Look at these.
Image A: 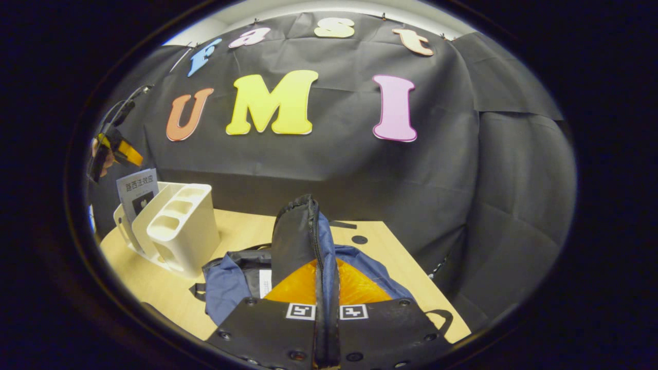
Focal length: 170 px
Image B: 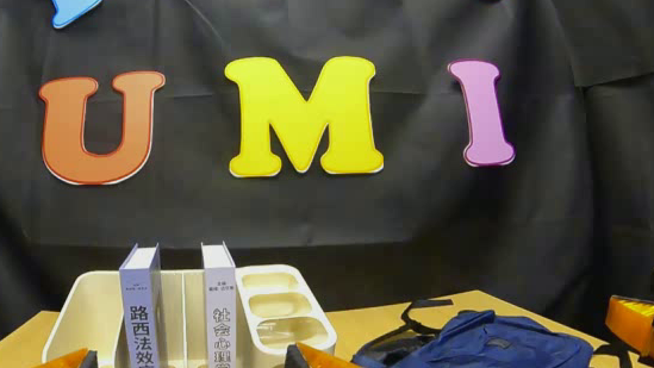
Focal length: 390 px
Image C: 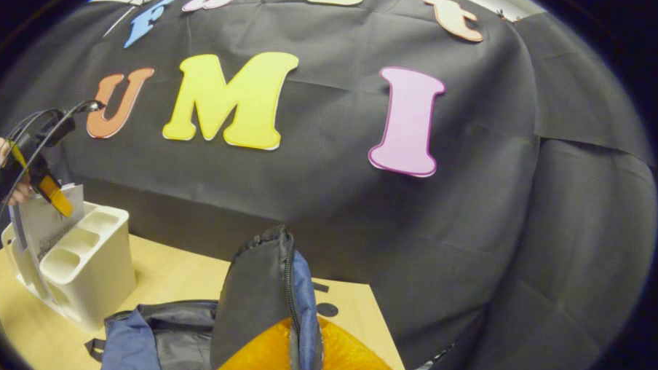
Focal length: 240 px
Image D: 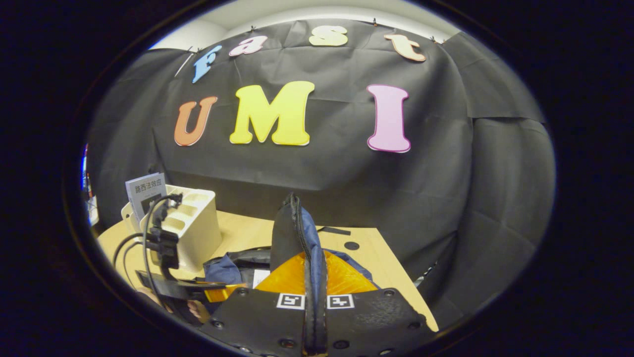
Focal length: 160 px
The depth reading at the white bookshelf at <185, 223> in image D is 11 inches.
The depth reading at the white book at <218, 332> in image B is 14 inches.
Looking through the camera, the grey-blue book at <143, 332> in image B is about 13 inches away.
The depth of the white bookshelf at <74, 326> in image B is 15 inches.
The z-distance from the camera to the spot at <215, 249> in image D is 17 inches.
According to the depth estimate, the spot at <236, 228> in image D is 23 inches from the camera.
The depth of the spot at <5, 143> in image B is 24 inches.
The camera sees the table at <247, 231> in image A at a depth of 21 inches.
